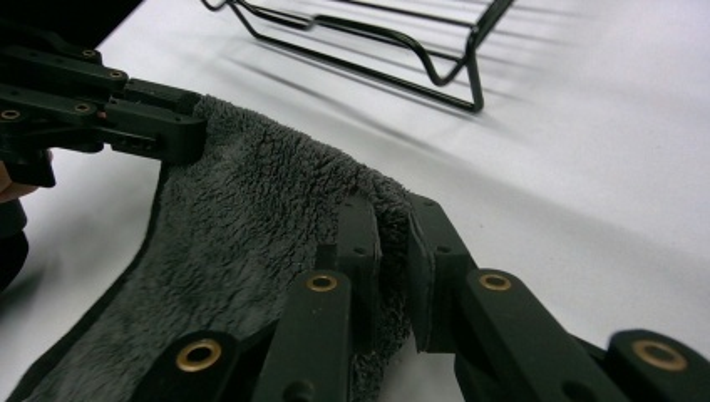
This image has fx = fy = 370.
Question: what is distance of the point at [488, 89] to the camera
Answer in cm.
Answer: 17.3 cm

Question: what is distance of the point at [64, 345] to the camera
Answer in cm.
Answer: 17.6 cm

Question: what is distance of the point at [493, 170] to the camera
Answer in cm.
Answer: 15.3 cm

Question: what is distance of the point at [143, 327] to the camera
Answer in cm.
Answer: 16.4 cm

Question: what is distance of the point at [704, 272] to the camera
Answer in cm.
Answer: 11.0 cm

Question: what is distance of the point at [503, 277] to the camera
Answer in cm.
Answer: 7.0 cm

